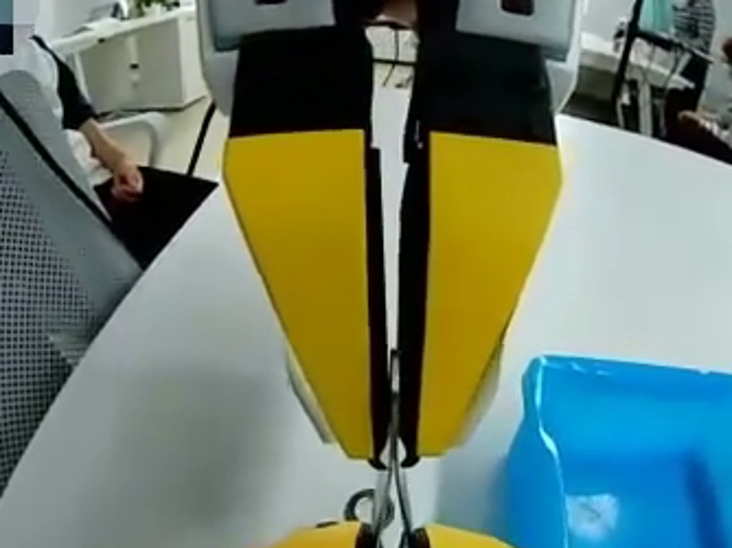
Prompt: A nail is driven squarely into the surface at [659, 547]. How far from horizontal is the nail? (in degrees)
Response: 90°.

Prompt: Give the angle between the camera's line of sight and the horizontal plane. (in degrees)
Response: 37°.

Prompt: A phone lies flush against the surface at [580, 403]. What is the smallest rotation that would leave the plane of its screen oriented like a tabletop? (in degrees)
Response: 82°.

